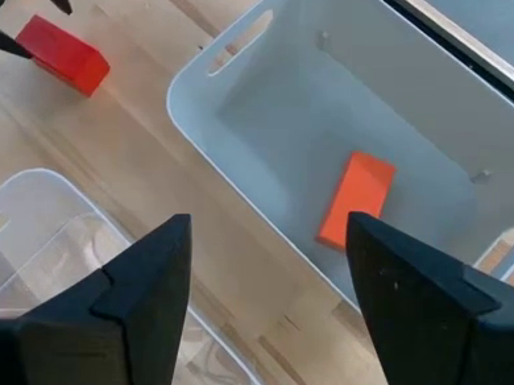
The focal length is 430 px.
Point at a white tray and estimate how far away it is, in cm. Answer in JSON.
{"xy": [239, 143], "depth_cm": 31.3}
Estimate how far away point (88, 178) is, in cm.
31.1
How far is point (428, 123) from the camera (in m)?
0.29
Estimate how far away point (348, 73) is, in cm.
32.3
